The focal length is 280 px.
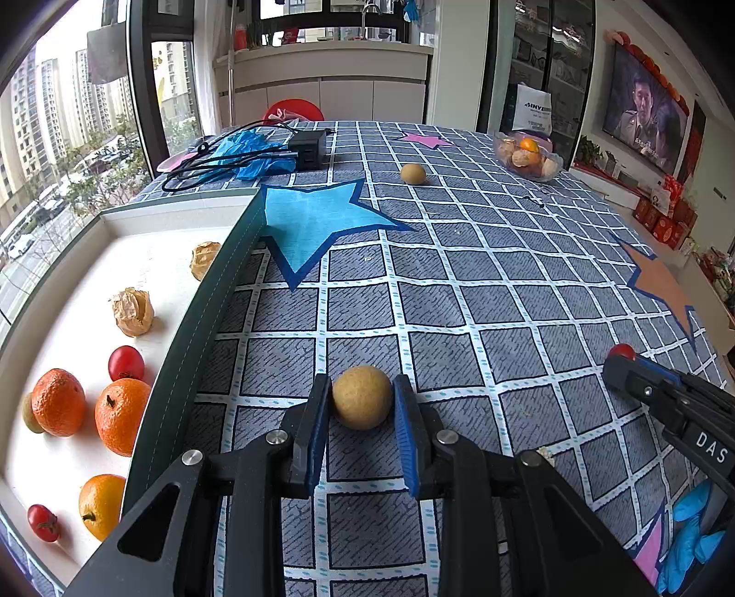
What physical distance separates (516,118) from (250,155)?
1.69 metres

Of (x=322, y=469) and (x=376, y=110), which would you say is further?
(x=376, y=110)

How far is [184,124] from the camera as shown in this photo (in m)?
1.11

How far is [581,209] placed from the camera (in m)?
0.29

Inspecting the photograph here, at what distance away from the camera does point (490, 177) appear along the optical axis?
12.59 inches

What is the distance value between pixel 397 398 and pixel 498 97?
5.647 feet

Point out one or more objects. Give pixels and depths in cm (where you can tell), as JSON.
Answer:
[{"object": "black power adapter", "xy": [308, 149], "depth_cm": 28.6}, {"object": "white tray", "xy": [74, 312]}, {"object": "round tan-brown fruit", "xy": [362, 397], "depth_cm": 10.4}]

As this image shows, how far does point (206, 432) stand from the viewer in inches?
4.30

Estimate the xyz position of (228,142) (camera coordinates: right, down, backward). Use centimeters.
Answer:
(-19.6, -25.3, -32.8)

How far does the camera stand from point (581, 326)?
0.507 ft

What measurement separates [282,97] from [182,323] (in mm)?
1565

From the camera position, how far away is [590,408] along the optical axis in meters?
0.12

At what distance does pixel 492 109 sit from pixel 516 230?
1491 millimetres

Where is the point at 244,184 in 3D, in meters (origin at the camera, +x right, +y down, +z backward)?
(-0.134, -0.149, -0.282)

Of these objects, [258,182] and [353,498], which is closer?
[353,498]

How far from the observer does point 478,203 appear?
0.26 metres

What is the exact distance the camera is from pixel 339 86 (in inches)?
44.10

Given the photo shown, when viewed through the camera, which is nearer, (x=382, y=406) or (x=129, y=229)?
(x=382, y=406)
